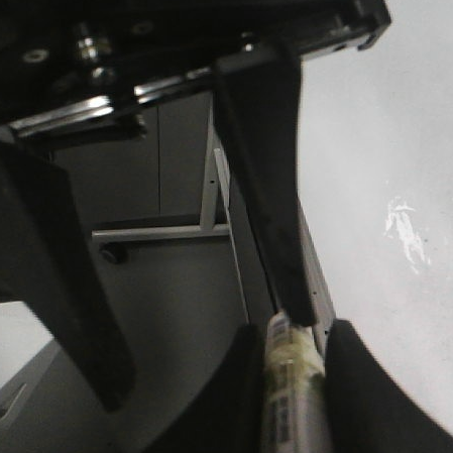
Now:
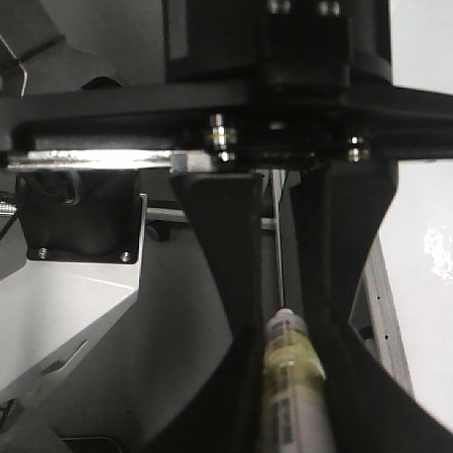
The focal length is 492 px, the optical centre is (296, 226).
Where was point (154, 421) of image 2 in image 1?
[137, 448]
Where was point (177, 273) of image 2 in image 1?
[141, 294]
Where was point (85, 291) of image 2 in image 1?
[13, 332]
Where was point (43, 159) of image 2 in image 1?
moved
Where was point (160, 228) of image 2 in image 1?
[117, 250]
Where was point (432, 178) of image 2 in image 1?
[355, 163]
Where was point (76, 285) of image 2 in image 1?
[2, 328]
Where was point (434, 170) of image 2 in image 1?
[356, 155]
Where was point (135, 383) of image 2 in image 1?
[112, 413]
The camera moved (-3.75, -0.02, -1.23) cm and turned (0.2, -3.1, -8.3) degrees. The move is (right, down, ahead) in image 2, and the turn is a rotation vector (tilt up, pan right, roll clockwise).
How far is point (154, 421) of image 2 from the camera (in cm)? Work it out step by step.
Same point in image 1: (137, 448)
Lens distortion: small
Without the rotation = (137, 448) rotated by (-0.2, 3.1, 8.3) degrees = (136, 423)
Disparity in x = 136 - 154 = -18 px
Pixels from centre = 136 - 296 = -160 px
Depth = (focal length · move right - pixels from centre · move ahead) / disparity = (492 · (-3.75) - (-160) · (-1.23)) / (-18) = (-1845 - 196.8) / (-18) = -2041.8 / (-18) = 113.4 cm
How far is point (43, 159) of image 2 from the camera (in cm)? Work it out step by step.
Same point in image 1: it moved, so can't triangulate
Estimated depth ≈ 12.4 cm
